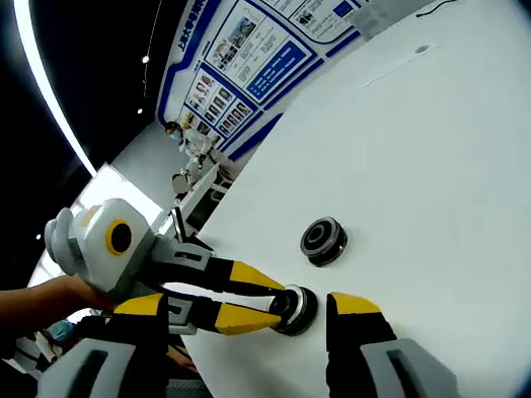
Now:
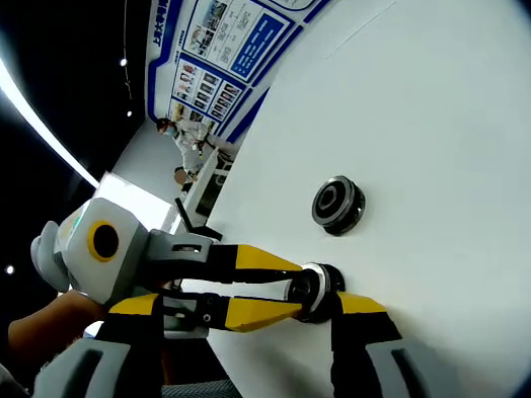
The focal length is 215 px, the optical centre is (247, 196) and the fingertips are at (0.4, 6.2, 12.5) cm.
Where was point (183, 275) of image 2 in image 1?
[181, 279]
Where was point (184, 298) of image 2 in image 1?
[183, 298]
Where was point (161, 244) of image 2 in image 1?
[166, 249]
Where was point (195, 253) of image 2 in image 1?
[195, 262]
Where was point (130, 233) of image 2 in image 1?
[141, 234]
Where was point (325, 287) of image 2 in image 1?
[302, 306]
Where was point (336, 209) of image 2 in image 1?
[321, 244]
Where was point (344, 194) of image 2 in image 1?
[329, 233]
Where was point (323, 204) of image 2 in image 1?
[311, 238]
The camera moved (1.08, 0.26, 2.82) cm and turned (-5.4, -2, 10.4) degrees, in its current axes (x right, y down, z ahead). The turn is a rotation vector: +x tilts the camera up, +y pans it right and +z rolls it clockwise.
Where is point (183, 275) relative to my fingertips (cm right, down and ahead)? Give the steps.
Match in image 1: (181, 279)
Lens distortion: small
With the camera's turn undone = (181, 279) rotated by (5.4, 2, -10.4) degrees = (205, 265)
Parallax in x = 205 - 183 = 22 px
Pixels from centre = 205 - 247 = -42 px
Depth = (focal length × move right - pixels from centre × move ahead) / parallax = (215 × 1.08 - (-42) × 2.82) / 22 = (232.2 - (-118.44)) / 22 = 350.64 / 22 = 15.9 cm
Right of the camera ≈ -5.1 cm
Down from the camera ≈ 6.4 cm
Offset = (right, down, depth) - fingertips = (-5.1, 6.4, 15.9) - (0.4, 6.2, 12.5) = (-5.5, 0.2, 3.4) cm
Would closing now pinch that exact spot? no
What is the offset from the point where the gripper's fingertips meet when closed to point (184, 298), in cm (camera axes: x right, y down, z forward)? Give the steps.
Match in image 1: (183, 298)
Lens distortion: significant, but it mostly cancels in the depth
With the camera's turn undone = (183, 298) rotated by (5.4, 2, -10.4) degrees = (210, 282)
Parallax in x = 210 - 184 = 26 px
Pixels from centre = 210 - 247 = -37 px
Depth = (focal length × move right - pixels from centre × move ahead) / parallax = (215 × 1.08 - (-37) × 2.82) / 26 = (232.2 - (-104.34)) / 26 = 336.54 / 26 = 12.9 cm
Right of the camera ≈ -4.2 cm
Down from the camera ≈ 6.9 cm
Offset = (right, down, depth) - fingertips = (-4.2, 6.9, 12.9) - (0.4, 6.2, 12.5) = (-4.6, 0.7, 0.4) cm
Would closing now pinch that exact spot? maybe
